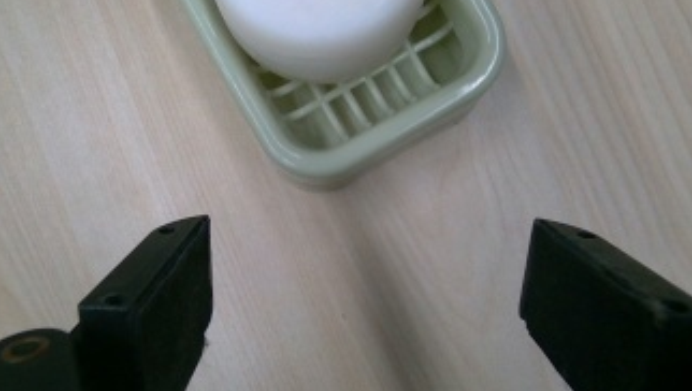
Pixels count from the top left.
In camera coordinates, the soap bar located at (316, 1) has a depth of 5.0 inches.
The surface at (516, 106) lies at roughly 7.1 inches from the camera.
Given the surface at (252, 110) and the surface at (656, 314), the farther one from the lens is the surface at (252, 110).
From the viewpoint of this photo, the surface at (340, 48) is 5.1 inches away.
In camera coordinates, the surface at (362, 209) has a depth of 7.0 inches.
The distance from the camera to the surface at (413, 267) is 6.9 inches.
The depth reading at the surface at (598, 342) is 3.0 inches.
